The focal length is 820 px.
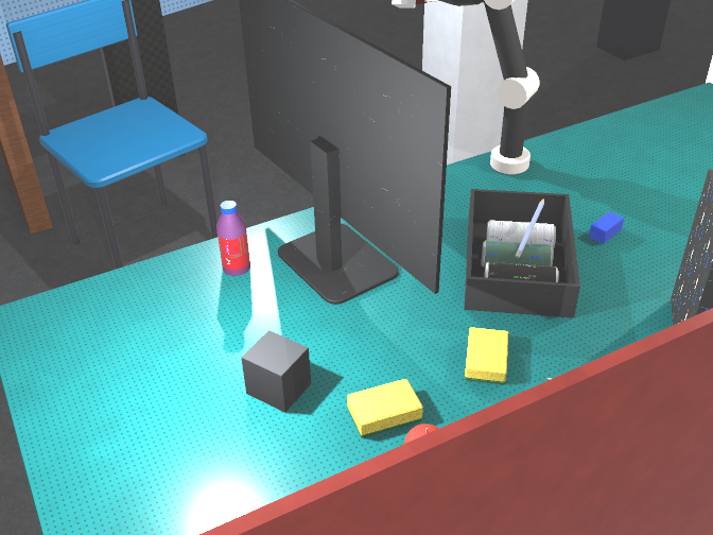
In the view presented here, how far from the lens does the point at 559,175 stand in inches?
75.13

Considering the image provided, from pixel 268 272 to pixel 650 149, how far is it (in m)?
0.990

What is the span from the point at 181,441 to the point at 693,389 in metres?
0.777

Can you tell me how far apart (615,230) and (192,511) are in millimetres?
1026

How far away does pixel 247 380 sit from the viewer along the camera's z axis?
1.364 m

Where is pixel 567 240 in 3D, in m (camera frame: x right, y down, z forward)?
(0.415, -0.054, 1.638)

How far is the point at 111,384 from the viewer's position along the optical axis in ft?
4.626

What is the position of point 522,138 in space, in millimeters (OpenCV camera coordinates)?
(377, -293, 1883)

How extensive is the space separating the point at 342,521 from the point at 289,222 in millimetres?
935

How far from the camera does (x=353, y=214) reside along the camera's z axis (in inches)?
59.85

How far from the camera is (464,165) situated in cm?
195.2

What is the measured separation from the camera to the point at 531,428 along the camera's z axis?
1030 millimetres

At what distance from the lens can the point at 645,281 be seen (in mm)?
1606

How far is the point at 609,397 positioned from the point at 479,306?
477mm

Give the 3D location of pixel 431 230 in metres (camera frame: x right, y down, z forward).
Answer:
(0.120, -0.059, 1.323)

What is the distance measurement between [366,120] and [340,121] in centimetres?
8.7

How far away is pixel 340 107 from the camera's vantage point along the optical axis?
4.643 feet

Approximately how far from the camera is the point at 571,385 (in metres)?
1.020
